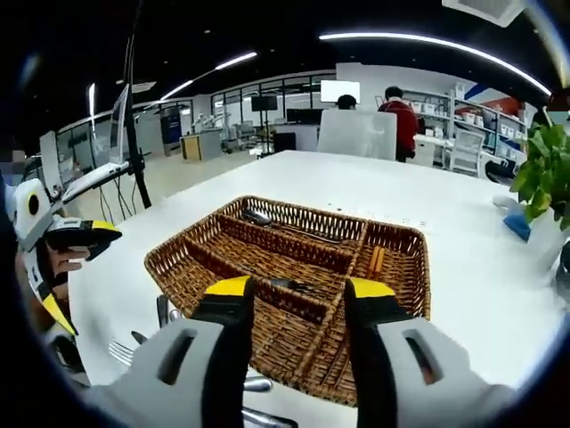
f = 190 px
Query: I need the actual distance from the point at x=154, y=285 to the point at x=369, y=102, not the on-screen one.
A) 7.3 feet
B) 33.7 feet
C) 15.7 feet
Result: C
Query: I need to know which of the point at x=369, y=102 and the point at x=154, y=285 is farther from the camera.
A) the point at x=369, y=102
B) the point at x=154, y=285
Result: A
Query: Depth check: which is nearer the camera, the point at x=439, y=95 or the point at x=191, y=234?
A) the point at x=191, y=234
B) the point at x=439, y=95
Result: A
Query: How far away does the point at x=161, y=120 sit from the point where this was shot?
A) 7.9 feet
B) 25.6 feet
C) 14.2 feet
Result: C
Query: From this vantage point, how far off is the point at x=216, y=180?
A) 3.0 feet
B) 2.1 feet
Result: B
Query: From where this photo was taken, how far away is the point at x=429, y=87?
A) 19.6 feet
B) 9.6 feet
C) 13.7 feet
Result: B
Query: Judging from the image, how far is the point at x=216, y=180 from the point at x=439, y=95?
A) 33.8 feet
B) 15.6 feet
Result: B
